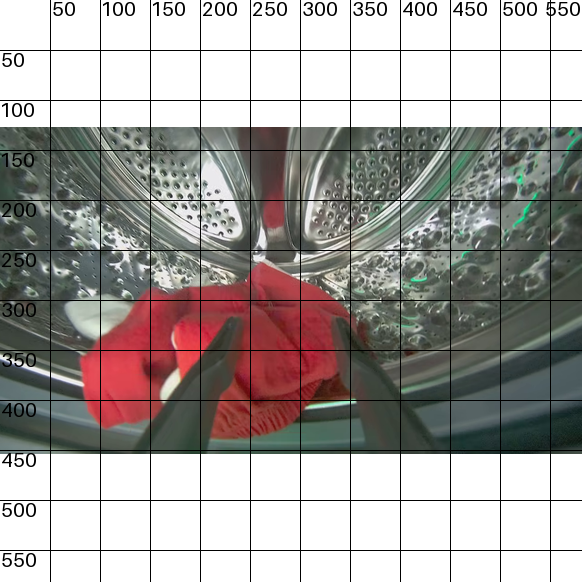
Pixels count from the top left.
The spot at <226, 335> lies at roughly 85 millimetres from the camera.
